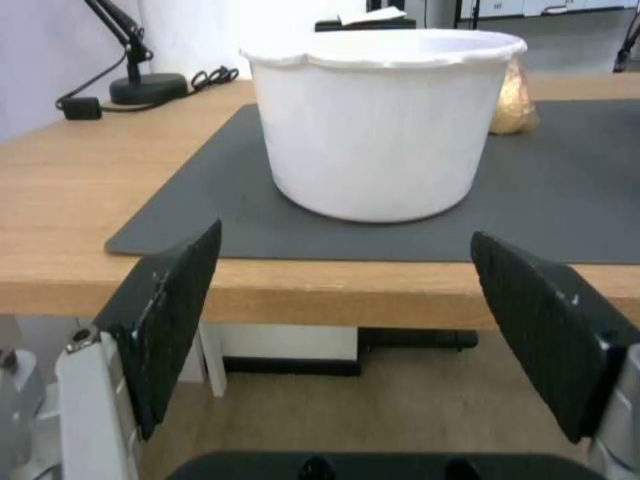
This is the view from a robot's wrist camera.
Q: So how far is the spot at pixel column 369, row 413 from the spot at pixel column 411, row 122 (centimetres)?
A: 95.0 cm.
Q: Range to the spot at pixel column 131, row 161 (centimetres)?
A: 38.9 cm.
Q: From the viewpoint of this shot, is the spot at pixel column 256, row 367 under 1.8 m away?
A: Yes.
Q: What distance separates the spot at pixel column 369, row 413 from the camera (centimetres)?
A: 103.7 cm.
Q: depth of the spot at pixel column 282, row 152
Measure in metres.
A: 0.259 m.
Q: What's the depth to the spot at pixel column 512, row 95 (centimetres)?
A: 39.0 cm.
